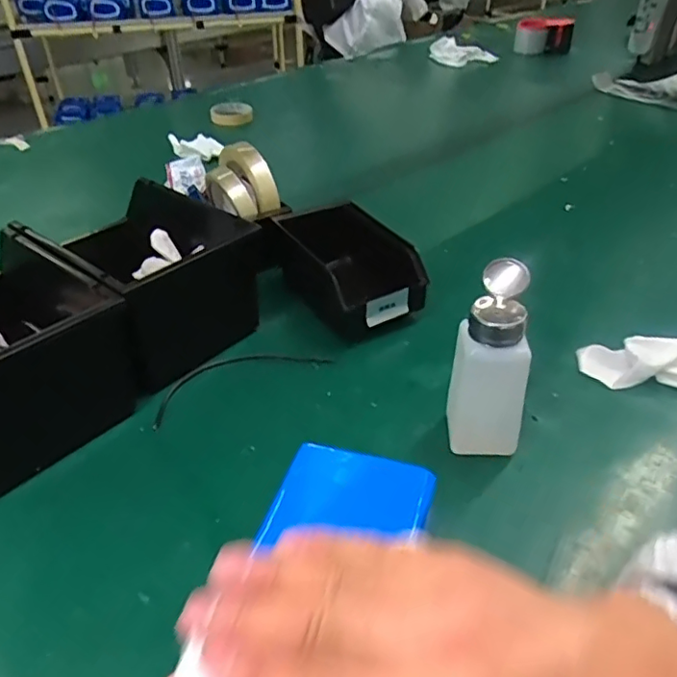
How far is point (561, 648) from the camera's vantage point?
203mm

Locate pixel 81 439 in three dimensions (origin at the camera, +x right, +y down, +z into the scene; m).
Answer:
(-0.214, 0.084, 0.488)

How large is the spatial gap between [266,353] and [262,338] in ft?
0.07

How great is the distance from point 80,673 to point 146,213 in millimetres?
455

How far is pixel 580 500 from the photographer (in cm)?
44.5

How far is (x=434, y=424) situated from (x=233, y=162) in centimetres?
37.2

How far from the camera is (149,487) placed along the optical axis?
455 millimetres

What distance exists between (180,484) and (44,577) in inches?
4.27

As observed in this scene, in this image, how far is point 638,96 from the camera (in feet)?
3.32

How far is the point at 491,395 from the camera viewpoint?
0.44 metres

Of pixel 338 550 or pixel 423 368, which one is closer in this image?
pixel 338 550

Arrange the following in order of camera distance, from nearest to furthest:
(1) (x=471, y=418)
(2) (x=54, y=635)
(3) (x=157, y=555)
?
(2) (x=54, y=635)
(3) (x=157, y=555)
(1) (x=471, y=418)

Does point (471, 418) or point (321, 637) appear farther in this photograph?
point (471, 418)

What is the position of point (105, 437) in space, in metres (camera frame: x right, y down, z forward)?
(-0.197, 0.083, 0.497)

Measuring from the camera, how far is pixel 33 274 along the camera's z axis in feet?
1.93

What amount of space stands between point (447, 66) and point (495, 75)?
100 millimetres

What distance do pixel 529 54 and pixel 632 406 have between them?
2.945 feet

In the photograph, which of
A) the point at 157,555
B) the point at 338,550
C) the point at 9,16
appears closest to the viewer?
the point at 338,550

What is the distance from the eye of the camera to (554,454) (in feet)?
1.57

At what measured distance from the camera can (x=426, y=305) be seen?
618 mm

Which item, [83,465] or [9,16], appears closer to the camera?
[83,465]

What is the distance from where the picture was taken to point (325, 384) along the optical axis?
538 mm

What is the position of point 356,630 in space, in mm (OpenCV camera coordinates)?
(6, 102, 205)
